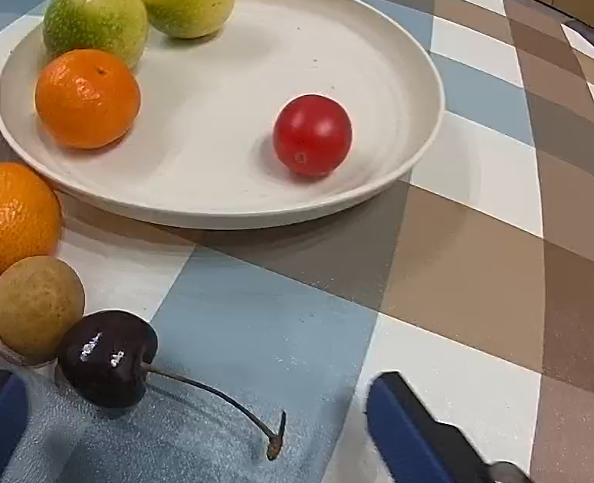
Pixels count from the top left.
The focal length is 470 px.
Operator: Depth estimate for the spot at column 216, row 172, please. (in mm) A rough figure will do. Write numbers in words.
Robot: one hundred seventy-six millimetres
Operator: Which is closer to where the photo was taken from, the red tomato at pixel column 311, row 135 or the cream plate at pixel column 404, row 60?
Robot: the red tomato
Operator: how much further back is the brown longan at pixel column 36, row 307 compared to the spot at column 1, row 405
(in mm) A rough figure will do. Write numbers in words.
Robot: twenty-six millimetres
Operator: How far is the spot at column 574, row 429 from where the picture was taken? (in mm) A rough figure will do. Write numbers in words.
Robot: one hundred thirty-five millimetres
Operator: For this image, determine the depth of the spot at column 549, row 223. (in mm) A rough figure will do. Write numbers in words.
Robot: one hundred ninety-two millimetres
Operator: What is the distance between the camera and the dark cherry at pixel column 108, row 356? (in mm) A rough figure will do. Write numbers in words.
Robot: one hundred eight millimetres
